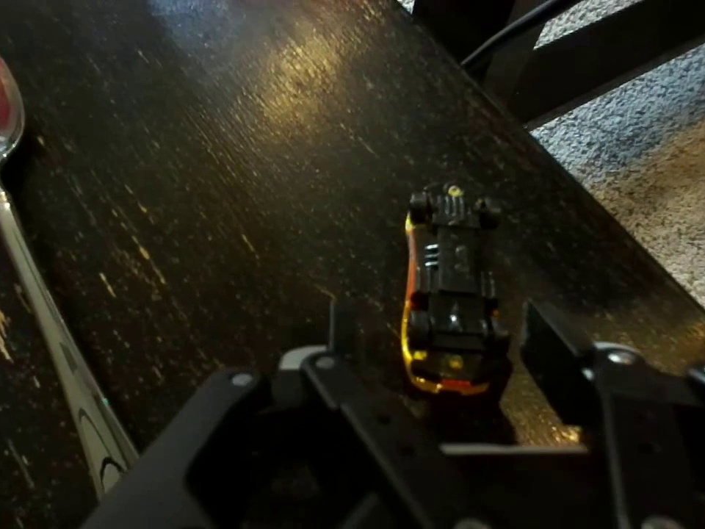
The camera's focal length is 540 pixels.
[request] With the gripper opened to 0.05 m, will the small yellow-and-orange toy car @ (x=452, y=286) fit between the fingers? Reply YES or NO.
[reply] YES.
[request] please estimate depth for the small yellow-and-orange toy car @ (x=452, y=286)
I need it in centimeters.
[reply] 16.6 cm.
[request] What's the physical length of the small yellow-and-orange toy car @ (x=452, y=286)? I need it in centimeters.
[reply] 7.2 cm.
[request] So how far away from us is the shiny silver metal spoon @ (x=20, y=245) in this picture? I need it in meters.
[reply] 0.177 m.
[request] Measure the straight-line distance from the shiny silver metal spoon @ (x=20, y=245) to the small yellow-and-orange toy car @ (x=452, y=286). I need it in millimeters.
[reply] 141 mm.
